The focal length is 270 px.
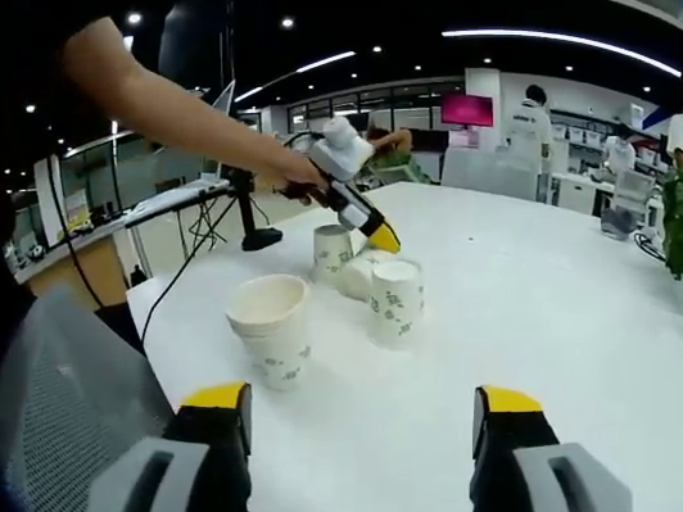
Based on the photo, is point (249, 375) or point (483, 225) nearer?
point (249, 375)

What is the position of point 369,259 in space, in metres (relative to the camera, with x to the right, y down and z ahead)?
(0.038, 0.005, 0.370)

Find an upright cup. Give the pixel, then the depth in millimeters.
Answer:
(270, 329), 199 millimeters

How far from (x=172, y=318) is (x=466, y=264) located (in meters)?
0.51

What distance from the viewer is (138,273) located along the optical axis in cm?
169.0

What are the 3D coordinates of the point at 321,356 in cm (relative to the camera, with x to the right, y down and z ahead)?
(-2.3, 11.0, 28.4)

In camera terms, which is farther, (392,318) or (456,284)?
(456,284)

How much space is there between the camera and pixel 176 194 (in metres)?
0.60

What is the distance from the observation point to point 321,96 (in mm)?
5158

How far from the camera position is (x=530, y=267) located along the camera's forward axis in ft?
1.37

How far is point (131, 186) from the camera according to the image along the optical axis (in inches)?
170.87

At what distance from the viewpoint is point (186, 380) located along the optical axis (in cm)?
24.8

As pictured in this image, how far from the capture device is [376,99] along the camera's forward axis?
16.398 ft

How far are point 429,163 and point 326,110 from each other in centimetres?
262.3

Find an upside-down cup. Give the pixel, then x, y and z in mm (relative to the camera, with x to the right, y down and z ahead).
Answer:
[396, 300], at (54, 45, 265)

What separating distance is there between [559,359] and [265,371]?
12.51 inches

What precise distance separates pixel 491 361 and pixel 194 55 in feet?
15.97

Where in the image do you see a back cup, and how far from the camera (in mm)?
(331, 249), 392 mm

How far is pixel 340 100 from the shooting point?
16.880 ft

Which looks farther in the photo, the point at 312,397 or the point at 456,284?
the point at 456,284
